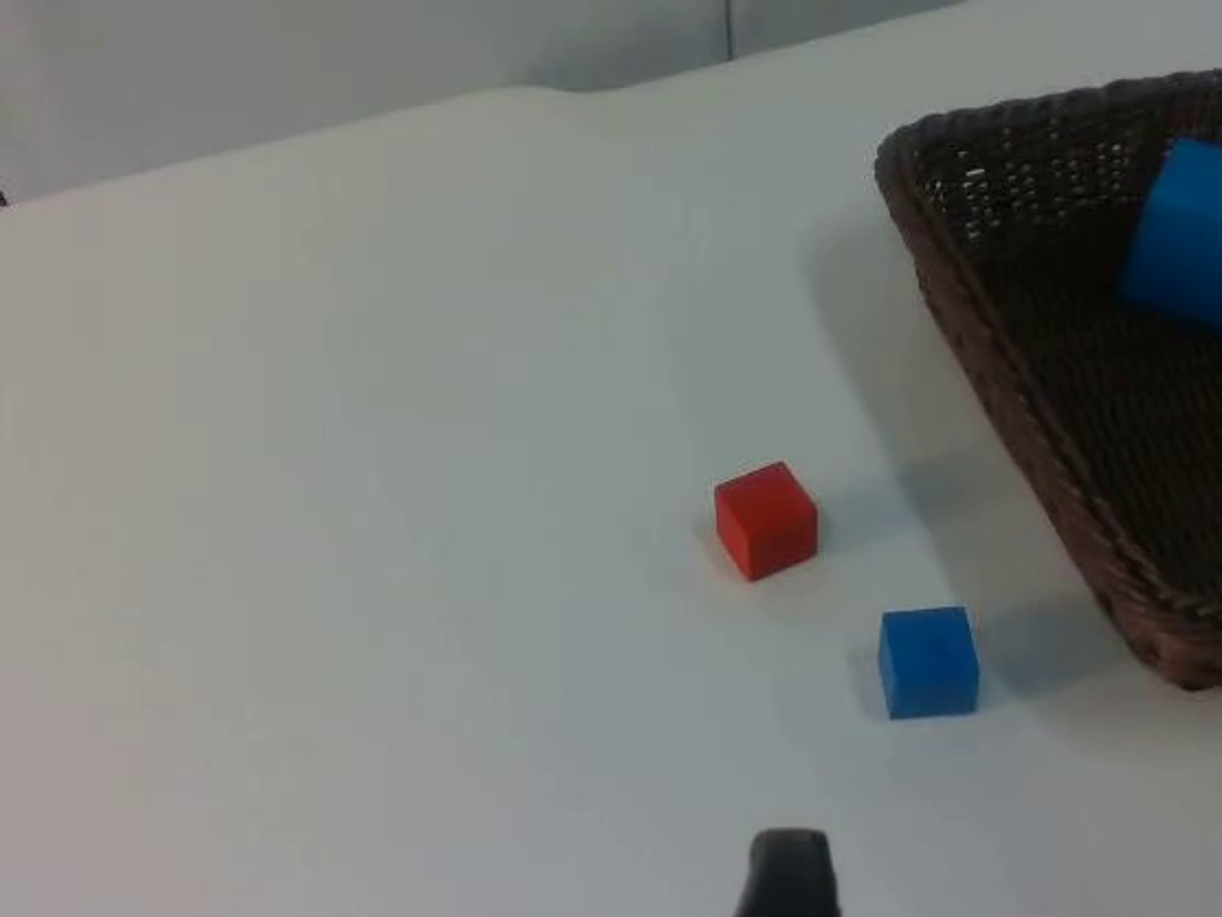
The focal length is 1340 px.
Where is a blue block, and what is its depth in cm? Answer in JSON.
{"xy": [1214, 207], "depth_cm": 53.8}
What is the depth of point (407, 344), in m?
0.609
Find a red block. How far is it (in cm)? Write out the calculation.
Position in the image: (763, 511)
Edges: (747, 473), (786, 566)
Size in pixels = √((786 − 747)² + (566 − 473)²) = 101 px
Actual size ≈ 3.8 cm
Distance from the camera = focal length × actual size ÷ size in pixels = 1340 × 3.8 ÷ 101 = 50.4 cm
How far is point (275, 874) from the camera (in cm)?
43.8
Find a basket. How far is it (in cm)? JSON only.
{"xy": [1218, 473], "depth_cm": 52.4}
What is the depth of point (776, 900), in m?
0.129
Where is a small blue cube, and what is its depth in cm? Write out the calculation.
Position in the image: (930, 671)
Edges: (925, 609), (932, 714)
Size in pixels = √((932 − 925)² + (714 − 609)²) = 105 px
Actual size ≈ 3.6 cm
Distance from the camera = focal length × actual size ÷ size in pixels = 1340 × 3.6 ÷ 105 = 45.9 cm
